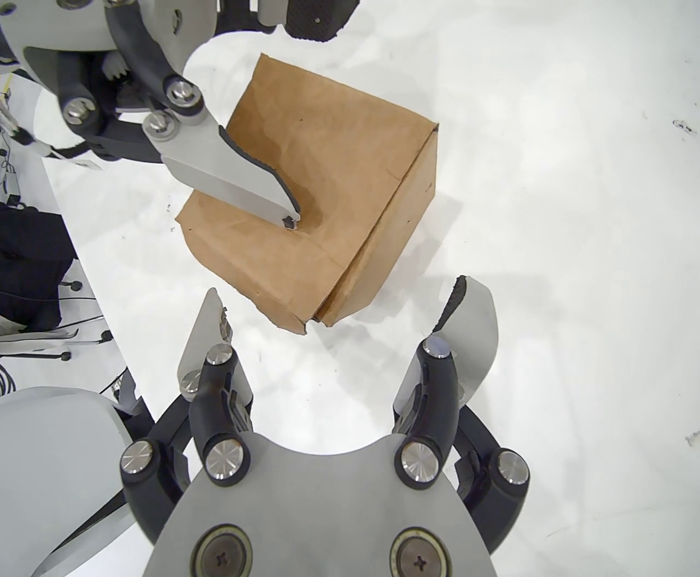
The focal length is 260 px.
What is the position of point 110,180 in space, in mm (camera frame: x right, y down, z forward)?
(-234, -111, 280)

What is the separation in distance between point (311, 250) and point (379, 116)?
0.183ft

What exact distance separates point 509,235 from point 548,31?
0.381 feet

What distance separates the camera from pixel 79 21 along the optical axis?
6.7 centimetres

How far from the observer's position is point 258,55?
0.199 metres

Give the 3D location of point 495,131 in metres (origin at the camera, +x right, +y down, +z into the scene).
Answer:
(0.095, -0.086, 0.140)

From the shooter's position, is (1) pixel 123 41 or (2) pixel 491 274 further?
(2) pixel 491 274

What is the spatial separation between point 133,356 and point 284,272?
26.8 cm

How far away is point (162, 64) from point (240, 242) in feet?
0.196

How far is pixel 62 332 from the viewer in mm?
858

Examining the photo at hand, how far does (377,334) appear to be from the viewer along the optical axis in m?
0.173

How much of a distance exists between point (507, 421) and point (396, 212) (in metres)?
0.141

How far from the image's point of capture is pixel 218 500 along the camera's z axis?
5.1cm

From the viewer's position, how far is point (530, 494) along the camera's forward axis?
140 millimetres

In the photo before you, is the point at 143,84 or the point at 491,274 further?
the point at 491,274

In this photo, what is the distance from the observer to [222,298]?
0.224 m

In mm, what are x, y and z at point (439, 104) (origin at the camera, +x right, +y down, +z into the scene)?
(67, -107, 150)

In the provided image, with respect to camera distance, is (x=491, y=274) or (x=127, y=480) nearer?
(x=127, y=480)

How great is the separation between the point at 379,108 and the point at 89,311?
5.390ft

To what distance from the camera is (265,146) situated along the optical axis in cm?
10.6

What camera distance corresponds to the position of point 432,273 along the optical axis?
158 millimetres
